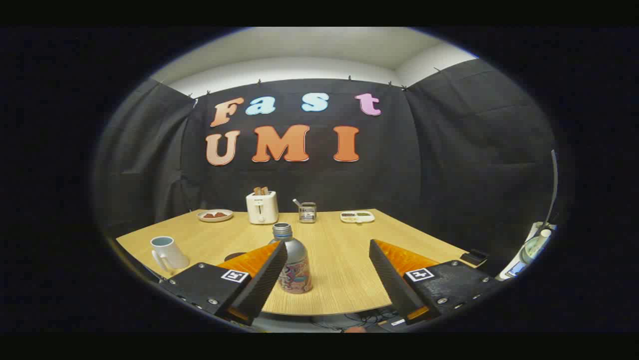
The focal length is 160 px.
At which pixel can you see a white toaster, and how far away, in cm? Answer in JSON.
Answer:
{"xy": [262, 206], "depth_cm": 68.5}

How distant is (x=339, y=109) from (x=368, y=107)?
217 mm

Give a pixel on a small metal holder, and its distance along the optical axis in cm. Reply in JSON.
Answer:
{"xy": [306, 212], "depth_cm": 72.6}

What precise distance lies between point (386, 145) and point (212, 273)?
1119 mm

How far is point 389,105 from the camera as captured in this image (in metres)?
1.000

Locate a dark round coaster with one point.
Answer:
[233,255]

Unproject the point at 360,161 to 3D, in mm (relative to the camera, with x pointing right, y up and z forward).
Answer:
(230, 156, 1006)

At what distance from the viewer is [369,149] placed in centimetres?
100.4

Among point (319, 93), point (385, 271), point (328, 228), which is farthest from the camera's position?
point (319, 93)

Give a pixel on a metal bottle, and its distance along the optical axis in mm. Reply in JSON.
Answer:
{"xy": [293, 262], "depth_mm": 211}

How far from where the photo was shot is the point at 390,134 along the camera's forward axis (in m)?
1.005

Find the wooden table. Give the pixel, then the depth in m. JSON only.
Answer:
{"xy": [345, 260], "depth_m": 0.380}

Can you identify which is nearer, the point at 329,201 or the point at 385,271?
the point at 385,271

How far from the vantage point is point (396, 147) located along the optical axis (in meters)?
0.995

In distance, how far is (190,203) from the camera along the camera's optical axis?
929 mm

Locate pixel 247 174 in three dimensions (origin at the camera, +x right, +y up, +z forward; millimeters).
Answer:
(-515, 67, 992)

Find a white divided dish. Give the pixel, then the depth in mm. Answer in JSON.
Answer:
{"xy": [358, 216], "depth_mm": 747}

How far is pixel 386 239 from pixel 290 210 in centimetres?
67.3

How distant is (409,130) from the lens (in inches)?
38.79

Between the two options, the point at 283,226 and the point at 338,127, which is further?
the point at 338,127

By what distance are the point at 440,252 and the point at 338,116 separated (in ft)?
3.369

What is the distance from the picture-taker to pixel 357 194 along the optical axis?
39.79 inches

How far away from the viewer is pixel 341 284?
26.8 centimetres
